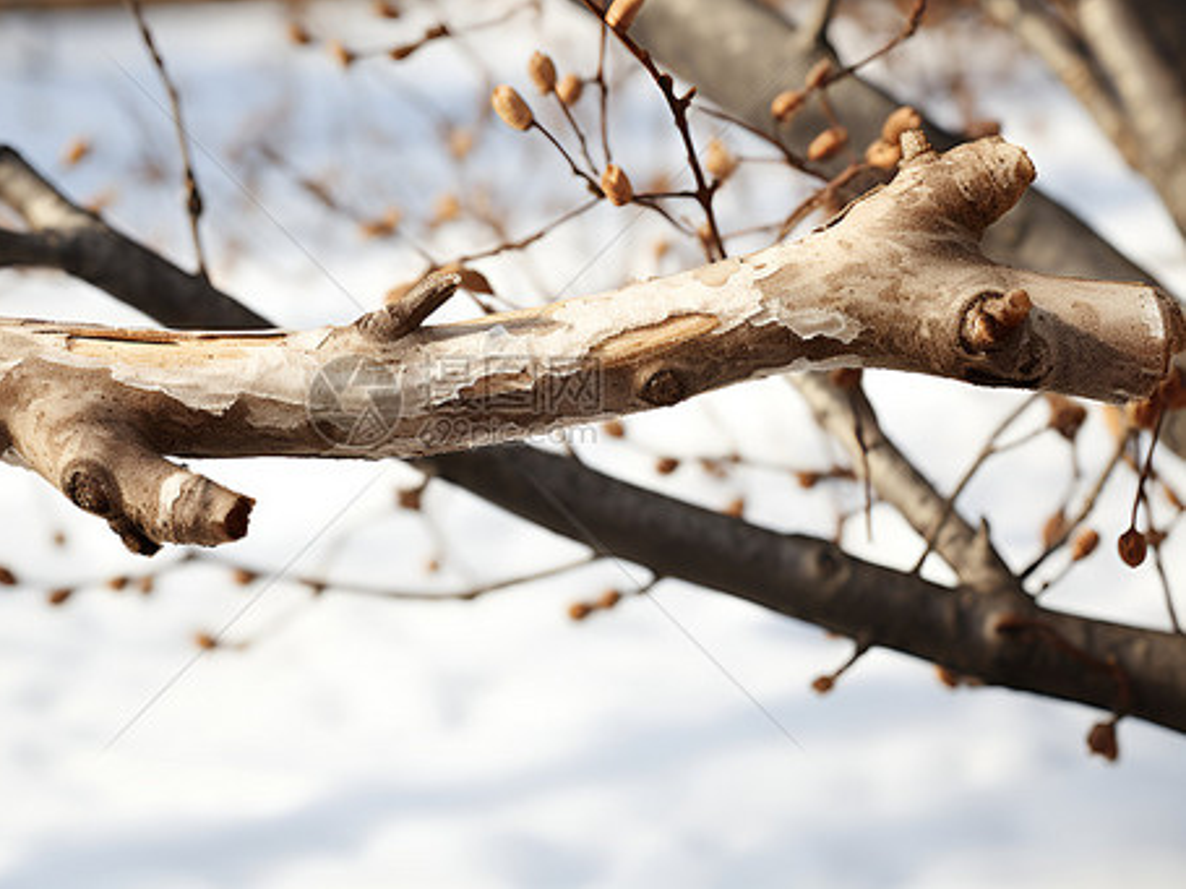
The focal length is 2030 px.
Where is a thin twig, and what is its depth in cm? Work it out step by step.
Position in the image: (181, 136)
Endpoints: (136, 1), (209, 280)
Size in pixels = sqrt((209 - 136)**2 + (280 - 1)**2) = 288 px
Actual size ~ 11.5 cm
Distance from the camera = focal length * actual size / size in pixels = 2030 * 11.5 / 288 = 81.1 cm
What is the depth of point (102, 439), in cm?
55.7
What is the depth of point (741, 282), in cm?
58.1
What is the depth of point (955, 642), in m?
0.80
